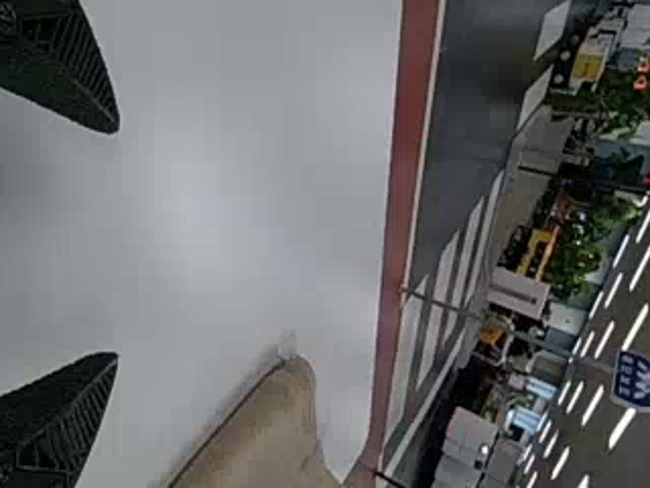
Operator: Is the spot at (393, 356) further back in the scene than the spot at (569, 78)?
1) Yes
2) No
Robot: 2
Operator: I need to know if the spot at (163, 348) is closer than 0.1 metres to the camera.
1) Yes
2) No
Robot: 2
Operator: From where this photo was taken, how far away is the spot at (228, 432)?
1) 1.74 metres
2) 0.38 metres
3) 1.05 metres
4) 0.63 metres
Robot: 2
